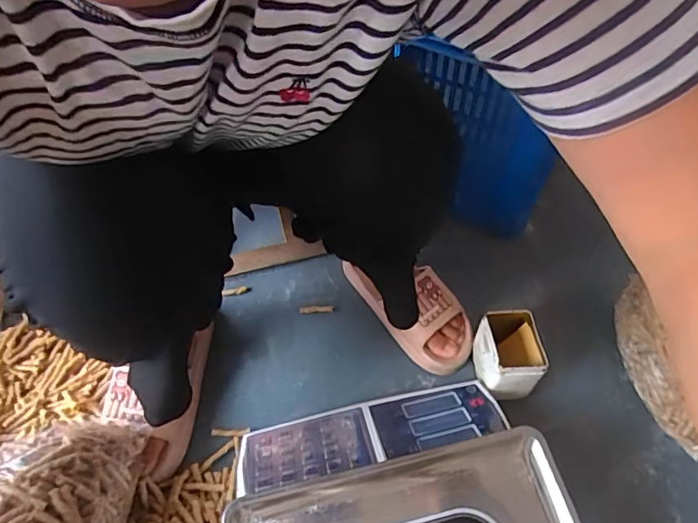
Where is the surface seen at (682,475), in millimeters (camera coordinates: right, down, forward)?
(417, 267, 592)

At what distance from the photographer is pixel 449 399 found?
62.2 cm

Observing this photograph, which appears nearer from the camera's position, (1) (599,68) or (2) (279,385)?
(1) (599,68)

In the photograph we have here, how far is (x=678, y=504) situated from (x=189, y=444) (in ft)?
1.980

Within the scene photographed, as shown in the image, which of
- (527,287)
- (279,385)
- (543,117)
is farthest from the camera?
(527,287)

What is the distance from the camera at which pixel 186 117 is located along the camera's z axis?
11.03 inches

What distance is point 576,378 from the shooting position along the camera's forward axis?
0.680 metres

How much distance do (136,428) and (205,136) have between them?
414 millimetres

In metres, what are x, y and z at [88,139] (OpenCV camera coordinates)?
(-0.137, -0.065, 0.272)

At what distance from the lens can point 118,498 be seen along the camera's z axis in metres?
0.535

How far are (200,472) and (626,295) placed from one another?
1.982ft

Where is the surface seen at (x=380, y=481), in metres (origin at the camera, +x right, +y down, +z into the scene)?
(0.033, 0.228, 0.512)

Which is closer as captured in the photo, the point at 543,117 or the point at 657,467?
the point at 543,117

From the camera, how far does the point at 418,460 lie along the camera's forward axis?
0.530 meters

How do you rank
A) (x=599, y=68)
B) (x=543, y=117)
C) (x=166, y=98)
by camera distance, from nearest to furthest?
1. (x=599, y=68)
2. (x=543, y=117)
3. (x=166, y=98)

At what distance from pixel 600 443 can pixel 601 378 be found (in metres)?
0.089

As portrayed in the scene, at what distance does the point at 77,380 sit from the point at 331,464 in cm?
37.6

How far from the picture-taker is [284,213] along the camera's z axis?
2.537 feet

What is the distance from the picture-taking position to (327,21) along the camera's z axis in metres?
0.227

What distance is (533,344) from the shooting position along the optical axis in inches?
24.53

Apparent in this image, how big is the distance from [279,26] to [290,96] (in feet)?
0.186

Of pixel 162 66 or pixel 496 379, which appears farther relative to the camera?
pixel 496 379

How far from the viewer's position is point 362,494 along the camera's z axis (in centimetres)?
50.2
